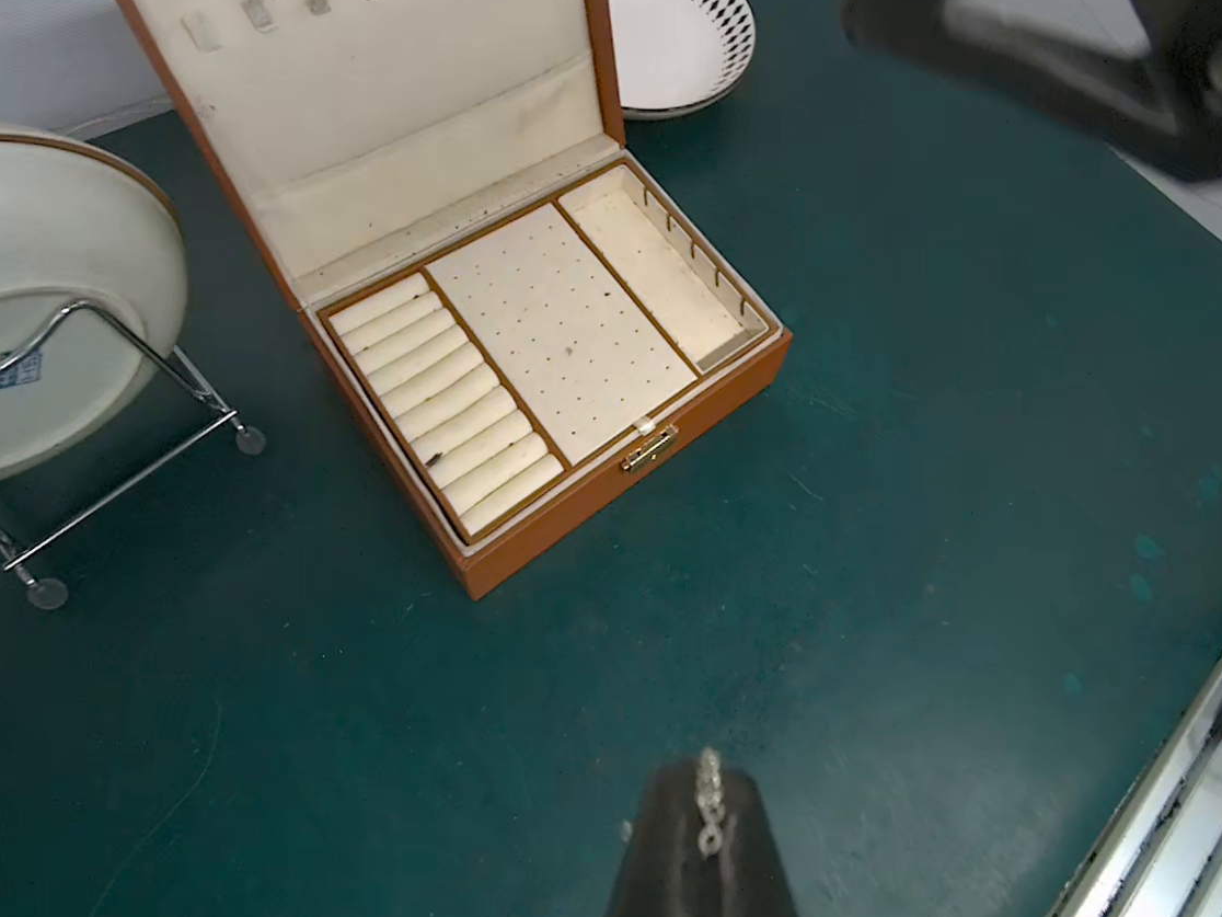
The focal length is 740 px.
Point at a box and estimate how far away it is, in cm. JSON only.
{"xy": [370, 20], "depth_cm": 37.0}
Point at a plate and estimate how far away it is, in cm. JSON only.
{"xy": [677, 7], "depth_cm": 64.8}
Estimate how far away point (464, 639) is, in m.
0.396
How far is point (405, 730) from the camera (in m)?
0.372
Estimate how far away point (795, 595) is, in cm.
43.8
